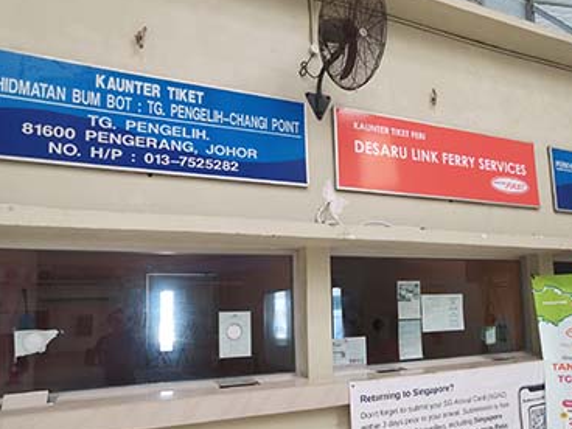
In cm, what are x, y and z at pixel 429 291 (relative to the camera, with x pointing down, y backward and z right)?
(55, -301, 103)

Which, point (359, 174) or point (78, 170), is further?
point (359, 174)

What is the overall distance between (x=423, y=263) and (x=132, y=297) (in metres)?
1.89

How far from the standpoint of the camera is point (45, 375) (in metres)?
2.22

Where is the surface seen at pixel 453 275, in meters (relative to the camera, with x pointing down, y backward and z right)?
(0.46, -3.10, 1.24)

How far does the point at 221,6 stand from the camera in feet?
9.14

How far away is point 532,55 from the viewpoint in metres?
3.59

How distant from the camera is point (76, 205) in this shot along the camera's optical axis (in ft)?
7.44

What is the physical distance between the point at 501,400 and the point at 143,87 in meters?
2.87

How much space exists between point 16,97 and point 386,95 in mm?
2074

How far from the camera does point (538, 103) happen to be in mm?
3519

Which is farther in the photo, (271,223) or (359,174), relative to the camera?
(359,174)

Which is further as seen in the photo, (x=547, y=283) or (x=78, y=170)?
(x=547, y=283)

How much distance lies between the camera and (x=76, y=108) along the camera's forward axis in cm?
237

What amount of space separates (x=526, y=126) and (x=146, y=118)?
2.80m

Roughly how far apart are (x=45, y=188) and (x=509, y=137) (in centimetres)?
307

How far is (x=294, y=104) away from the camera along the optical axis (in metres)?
2.77

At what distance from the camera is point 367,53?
2606 millimetres

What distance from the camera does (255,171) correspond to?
8.50ft

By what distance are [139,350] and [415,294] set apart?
1.79 m

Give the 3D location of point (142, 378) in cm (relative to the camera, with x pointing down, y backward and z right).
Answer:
(88, -235, -75)
